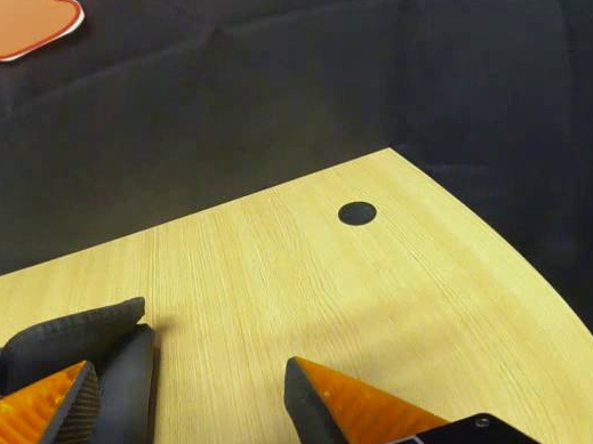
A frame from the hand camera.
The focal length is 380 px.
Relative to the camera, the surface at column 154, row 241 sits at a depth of 0.583 m.
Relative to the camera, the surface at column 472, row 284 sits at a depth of 0.407 m.
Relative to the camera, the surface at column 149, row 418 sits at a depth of 0.316 m.
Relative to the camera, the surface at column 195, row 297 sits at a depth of 0.464 m.
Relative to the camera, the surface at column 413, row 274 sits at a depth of 0.438 m.
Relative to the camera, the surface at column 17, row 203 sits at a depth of 0.493 m.
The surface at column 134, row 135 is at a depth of 0.482 m.
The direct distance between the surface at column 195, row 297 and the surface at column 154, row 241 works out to 0.177 m.
